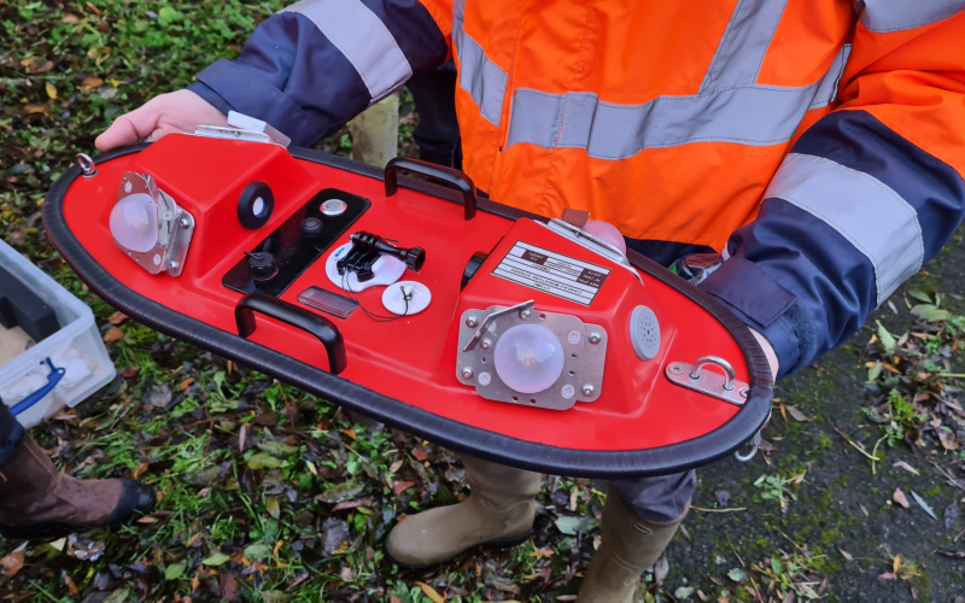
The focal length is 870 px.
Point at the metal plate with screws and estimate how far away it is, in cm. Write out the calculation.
Pixel: (565, 331)
Endpoints: (458, 344), (603, 367)
Span in pixels = sqrt((603 - 458)^2 + (367 - 344)^2) = 147 px
True span ≈ 13.7 cm
Depth = focal length * true span / span in pixels = 870 * 13.7 / 147 = 81.1 cm
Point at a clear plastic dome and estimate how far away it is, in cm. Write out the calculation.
Pixel: (528, 358)
Endpoints: (496, 345), (562, 372)
Span in pixels = sqrt((562 - 496)^2 + (372 - 345)^2) = 71 px
True span ≈ 6.6 cm
Depth = focal length * true span / span in pixels = 870 * 6.6 / 71 = 80.9 cm
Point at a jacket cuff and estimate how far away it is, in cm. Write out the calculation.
Pixel: (256, 100)
Endpoints: (202, 71), (320, 134)
Span in pixels = sqrt((320 - 202)^2 + (134 - 71)^2) = 134 px
True span ≈ 16.2 cm
Depth = focal length * true span / span in pixels = 870 * 16.2 / 134 = 105.2 cm
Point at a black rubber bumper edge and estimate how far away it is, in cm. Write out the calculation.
Pixel: (405, 410)
Endpoints: (50, 235), (749, 434)
Span in pixels = sqrt((749 - 50)^2 + (434 - 235)^2) = 727 px
True span ≈ 69.1 cm
Depth = focal length * true span / span in pixels = 870 * 69.1 / 727 = 82.7 cm
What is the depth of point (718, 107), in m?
0.914
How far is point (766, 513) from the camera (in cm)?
141.8
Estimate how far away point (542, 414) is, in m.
0.826
